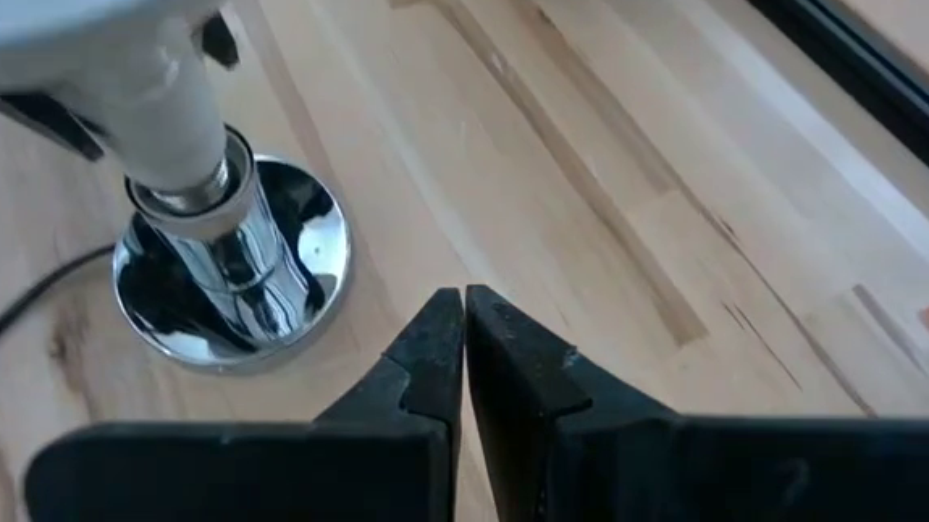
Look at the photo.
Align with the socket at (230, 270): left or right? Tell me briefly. The answer is left.
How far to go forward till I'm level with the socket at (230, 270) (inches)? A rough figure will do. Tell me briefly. About 4 inches.
